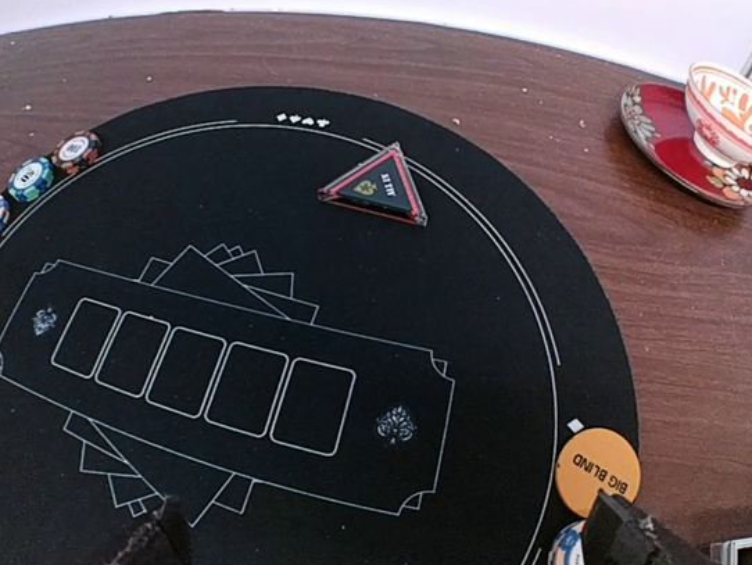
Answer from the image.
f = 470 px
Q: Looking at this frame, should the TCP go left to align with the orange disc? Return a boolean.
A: False
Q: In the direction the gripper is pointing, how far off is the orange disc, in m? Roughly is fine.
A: Approx. 0.09 m.
